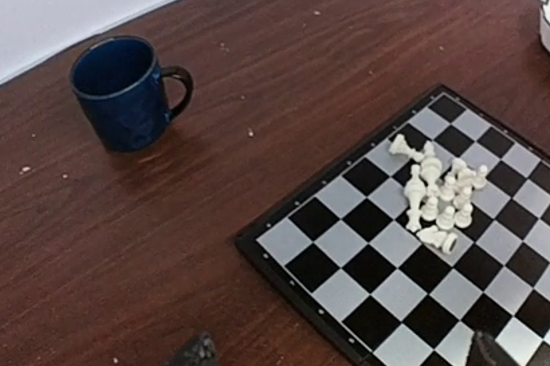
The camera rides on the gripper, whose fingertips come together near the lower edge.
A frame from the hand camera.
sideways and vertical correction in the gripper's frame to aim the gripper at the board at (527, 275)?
right by 0.154m and down by 0.167m
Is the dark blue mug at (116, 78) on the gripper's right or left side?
left
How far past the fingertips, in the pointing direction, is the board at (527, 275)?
~0.196m
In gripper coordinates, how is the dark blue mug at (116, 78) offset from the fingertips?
left by 0.237m, down by 0.048m and forward by 0.350m
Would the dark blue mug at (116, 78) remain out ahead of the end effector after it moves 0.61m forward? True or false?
false
